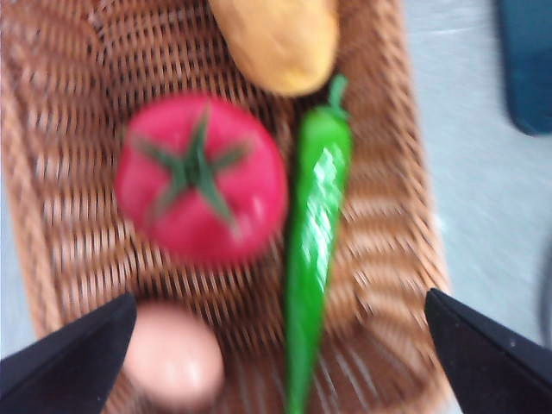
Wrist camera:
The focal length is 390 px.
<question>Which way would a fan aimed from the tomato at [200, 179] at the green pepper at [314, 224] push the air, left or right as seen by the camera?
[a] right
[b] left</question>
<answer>[a] right</answer>
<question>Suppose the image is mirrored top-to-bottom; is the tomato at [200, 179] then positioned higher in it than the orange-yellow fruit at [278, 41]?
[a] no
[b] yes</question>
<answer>[b] yes</answer>
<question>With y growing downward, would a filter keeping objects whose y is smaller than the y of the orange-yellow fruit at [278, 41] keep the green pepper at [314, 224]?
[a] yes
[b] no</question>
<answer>[b] no</answer>
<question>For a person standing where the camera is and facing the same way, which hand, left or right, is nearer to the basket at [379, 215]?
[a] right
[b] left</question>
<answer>[a] right</answer>
